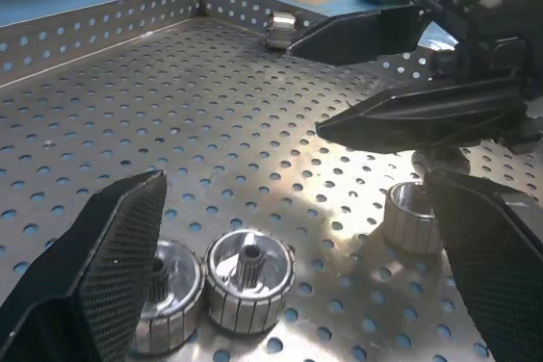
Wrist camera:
What width must the gripper clear to close on the metal roller seen at x=250, y=265?
(A) 0.078 metres (B) 0.050 metres (C) 0.033 metres
Answer: C
Please report the distance between the lens and the metal roller seen at x=250, y=265.
(A) 0.070 metres (B) 0.142 metres
Answer: B
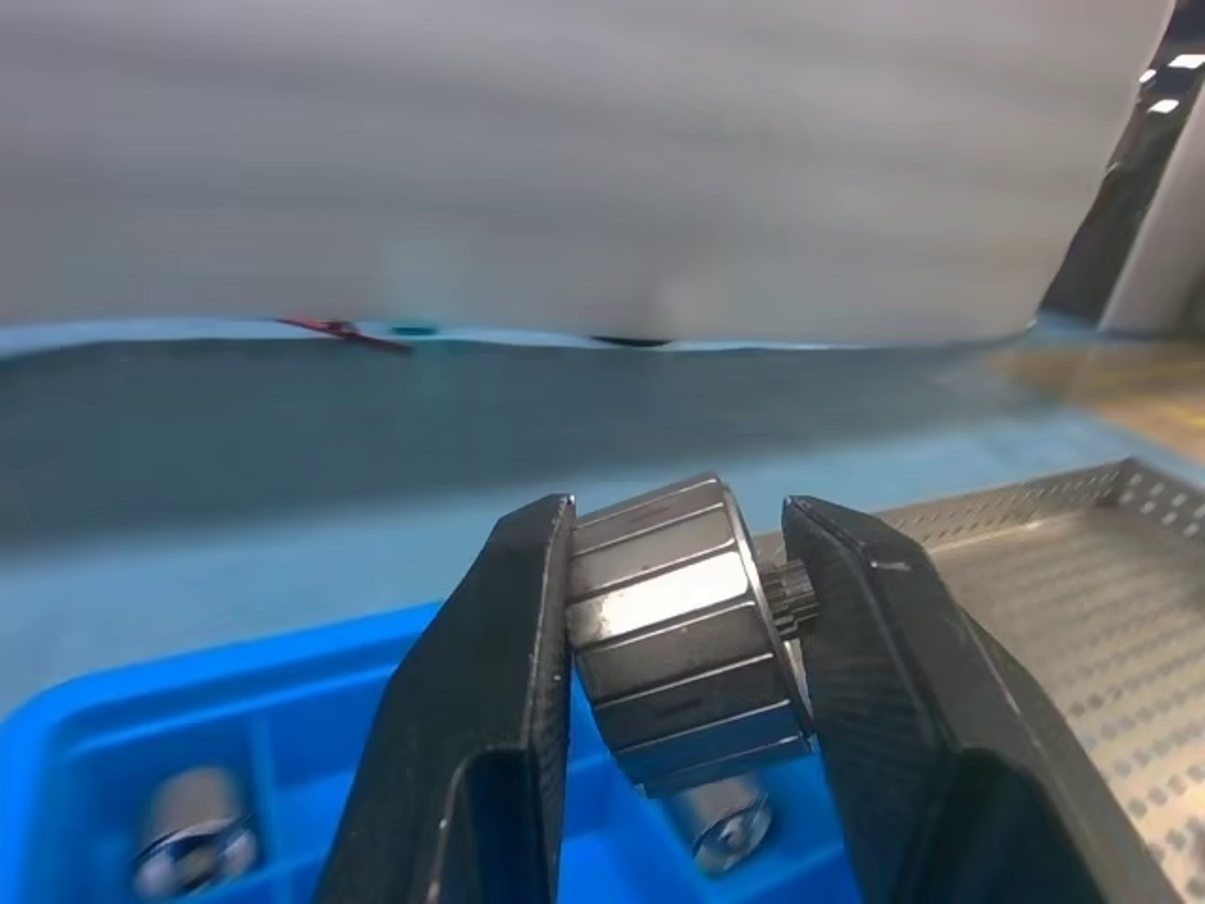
Please report the distance between the lens and the metal roller seen at x=691, y=678.
(A) 0.082 metres (B) 0.047 metres (C) 0.144 metres
Answer: A
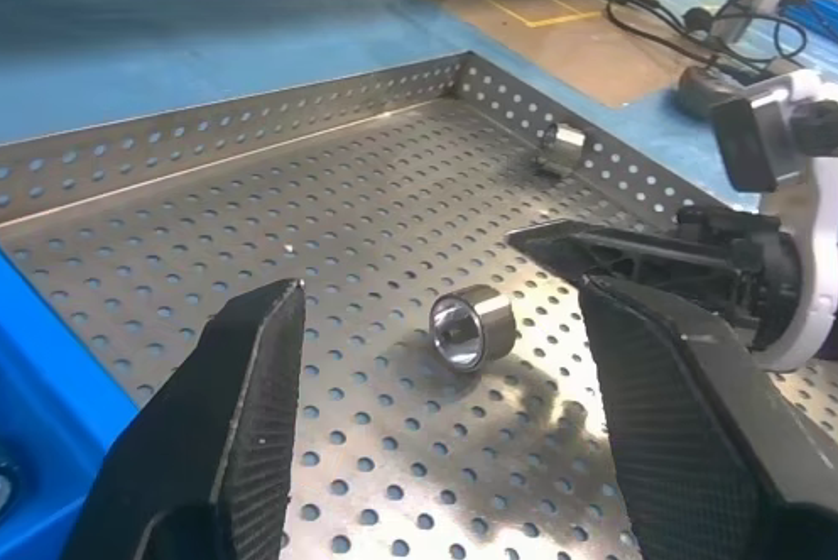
Please report the distance between the lens and the metal roller seen at x=472, y=323.
(A) 0.319 metres (B) 0.105 metres (C) 0.183 metres
Answer: A
